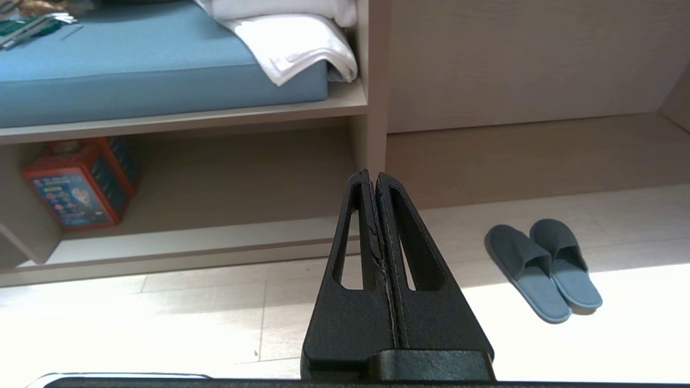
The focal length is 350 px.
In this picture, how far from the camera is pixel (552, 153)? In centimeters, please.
around 117.1 cm
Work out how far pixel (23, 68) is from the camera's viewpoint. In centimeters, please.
around 57.4 cm
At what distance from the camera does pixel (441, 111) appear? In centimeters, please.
around 124.4 cm
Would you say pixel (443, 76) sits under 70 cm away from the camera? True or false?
false
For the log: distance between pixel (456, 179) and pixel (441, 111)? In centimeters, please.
around 28.7 cm
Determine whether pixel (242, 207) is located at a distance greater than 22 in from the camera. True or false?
true
